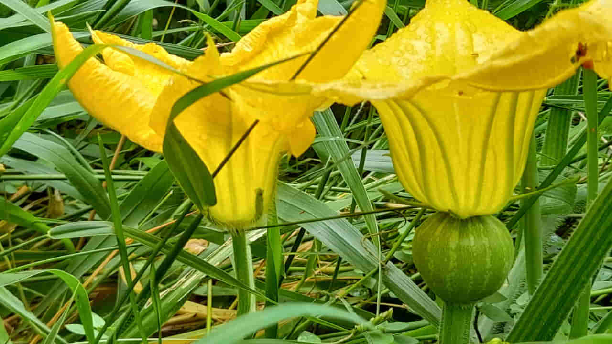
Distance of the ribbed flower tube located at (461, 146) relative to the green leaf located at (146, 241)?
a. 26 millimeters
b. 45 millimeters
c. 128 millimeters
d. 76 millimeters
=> c
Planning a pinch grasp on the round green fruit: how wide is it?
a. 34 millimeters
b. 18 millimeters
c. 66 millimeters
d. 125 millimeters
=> a
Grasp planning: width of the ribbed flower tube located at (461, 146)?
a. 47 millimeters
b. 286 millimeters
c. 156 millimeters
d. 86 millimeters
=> a
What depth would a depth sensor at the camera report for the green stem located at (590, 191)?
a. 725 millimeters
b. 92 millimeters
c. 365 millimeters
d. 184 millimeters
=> c
